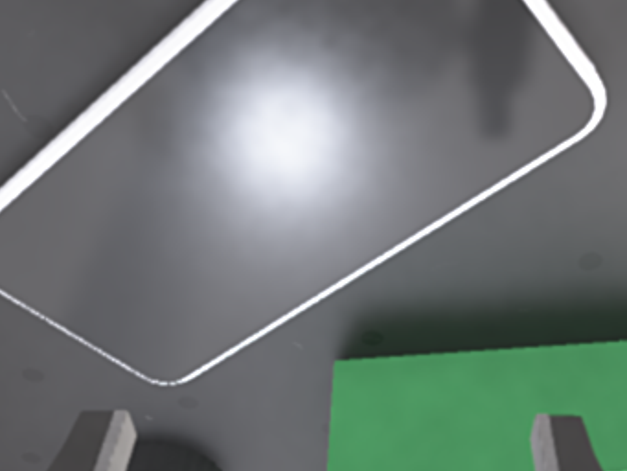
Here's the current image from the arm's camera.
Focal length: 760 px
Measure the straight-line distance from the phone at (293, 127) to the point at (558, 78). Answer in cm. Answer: Approximately 5.3 cm
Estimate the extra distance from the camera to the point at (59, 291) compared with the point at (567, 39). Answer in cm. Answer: Approximately 5.3 cm
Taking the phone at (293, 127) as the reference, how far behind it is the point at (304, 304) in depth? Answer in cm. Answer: Approximately 3.4 cm
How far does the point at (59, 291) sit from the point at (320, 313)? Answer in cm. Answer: Approximately 6.4 cm
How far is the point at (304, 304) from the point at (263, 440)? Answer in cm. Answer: Approximately 7.3 cm
